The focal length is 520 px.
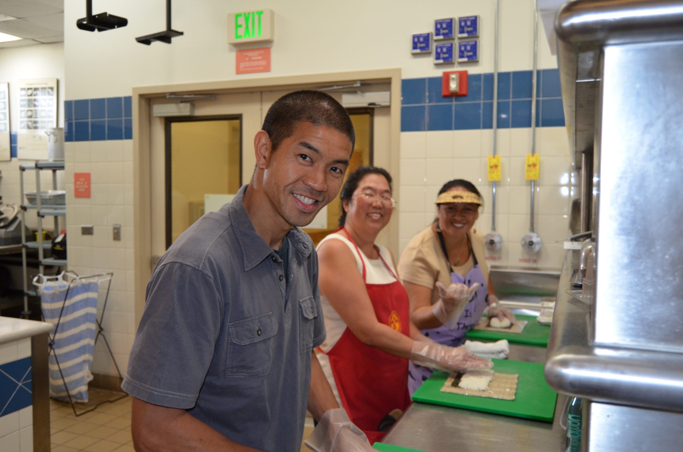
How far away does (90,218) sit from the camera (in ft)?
13.2

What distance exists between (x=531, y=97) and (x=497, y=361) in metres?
1.72

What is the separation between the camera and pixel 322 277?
187 cm

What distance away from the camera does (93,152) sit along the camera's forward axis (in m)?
3.99

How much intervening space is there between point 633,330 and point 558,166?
2725 mm

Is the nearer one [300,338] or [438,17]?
[300,338]

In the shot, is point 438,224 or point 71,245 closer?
point 438,224

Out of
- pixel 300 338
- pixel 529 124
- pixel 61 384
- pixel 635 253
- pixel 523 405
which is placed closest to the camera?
pixel 635 253

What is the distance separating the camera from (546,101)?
9.71 feet

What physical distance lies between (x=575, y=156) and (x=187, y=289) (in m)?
1.27

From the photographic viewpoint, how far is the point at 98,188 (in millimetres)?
3979

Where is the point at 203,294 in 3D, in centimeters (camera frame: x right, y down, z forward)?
(-24, 12, 91)

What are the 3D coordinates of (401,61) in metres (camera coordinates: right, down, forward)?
(0.37, -1.01, 3.19)

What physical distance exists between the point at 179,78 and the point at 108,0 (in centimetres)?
86

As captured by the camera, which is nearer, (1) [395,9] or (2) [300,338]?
(2) [300,338]

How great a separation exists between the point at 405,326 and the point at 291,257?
40.2 inches

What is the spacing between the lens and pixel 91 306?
11.9 ft

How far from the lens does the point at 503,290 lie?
304 cm

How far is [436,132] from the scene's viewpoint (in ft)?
10.3

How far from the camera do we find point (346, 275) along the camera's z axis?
1.85m

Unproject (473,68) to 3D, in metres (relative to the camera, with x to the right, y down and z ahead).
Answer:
(0.78, -0.94, 3.06)

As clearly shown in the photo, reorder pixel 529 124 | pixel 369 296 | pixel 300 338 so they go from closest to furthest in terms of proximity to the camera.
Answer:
1. pixel 300 338
2. pixel 369 296
3. pixel 529 124

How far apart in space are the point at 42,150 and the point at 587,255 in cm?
602
